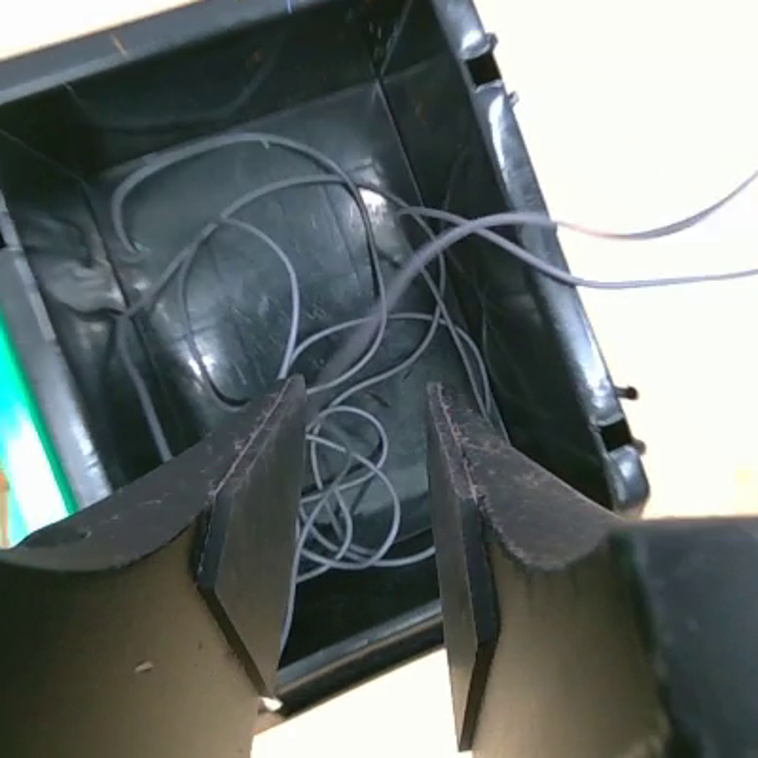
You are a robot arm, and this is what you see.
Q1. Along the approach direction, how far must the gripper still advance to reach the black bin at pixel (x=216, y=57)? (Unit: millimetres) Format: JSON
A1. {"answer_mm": 73}

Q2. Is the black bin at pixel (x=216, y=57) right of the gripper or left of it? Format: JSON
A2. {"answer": "left"}

